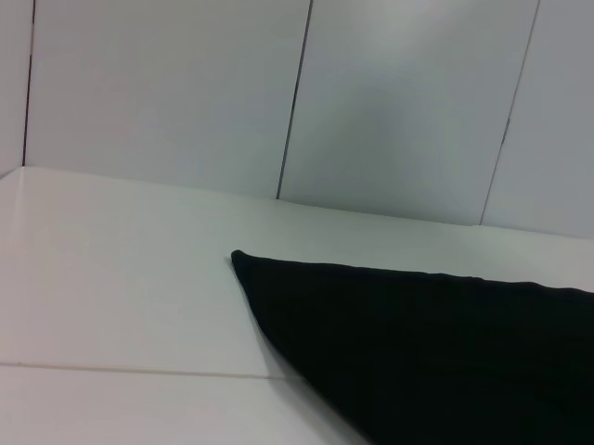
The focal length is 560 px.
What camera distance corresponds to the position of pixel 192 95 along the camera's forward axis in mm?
881

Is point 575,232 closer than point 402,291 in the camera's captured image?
No

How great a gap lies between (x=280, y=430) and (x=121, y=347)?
0.425 ft

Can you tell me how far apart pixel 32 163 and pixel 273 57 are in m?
0.40

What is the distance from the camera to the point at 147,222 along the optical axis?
2.247ft

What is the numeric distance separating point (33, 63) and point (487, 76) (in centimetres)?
71.3

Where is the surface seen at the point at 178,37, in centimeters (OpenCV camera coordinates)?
(-16.8, -28.3, 85.4)

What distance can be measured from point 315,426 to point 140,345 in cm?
13.7

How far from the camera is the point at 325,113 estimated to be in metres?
0.93

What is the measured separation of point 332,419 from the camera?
34.6 cm

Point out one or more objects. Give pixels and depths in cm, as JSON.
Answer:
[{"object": "shirt", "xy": [418, 344], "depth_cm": 46.8}]

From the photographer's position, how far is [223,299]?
49.6 cm

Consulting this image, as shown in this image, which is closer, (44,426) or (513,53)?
(44,426)

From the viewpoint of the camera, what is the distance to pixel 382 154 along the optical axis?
964 mm

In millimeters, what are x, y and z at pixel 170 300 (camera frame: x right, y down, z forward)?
(-101, 63, 474)

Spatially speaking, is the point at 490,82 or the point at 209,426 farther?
the point at 490,82

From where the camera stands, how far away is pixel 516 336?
0.52 metres

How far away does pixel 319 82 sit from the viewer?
912mm
